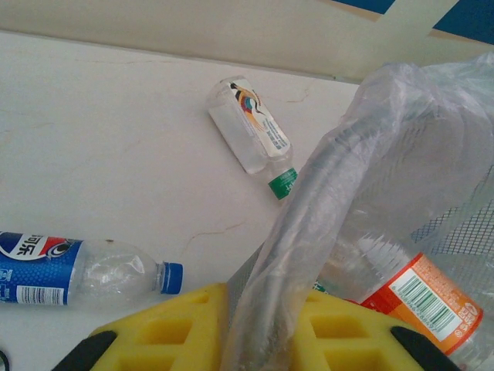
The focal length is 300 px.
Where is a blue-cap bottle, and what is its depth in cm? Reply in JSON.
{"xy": [78, 267], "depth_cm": 25.6}
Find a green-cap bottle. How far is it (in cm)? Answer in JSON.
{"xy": [251, 134], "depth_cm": 39.1}
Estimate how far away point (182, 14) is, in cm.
44.6
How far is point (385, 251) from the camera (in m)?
0.19
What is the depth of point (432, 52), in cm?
63.5
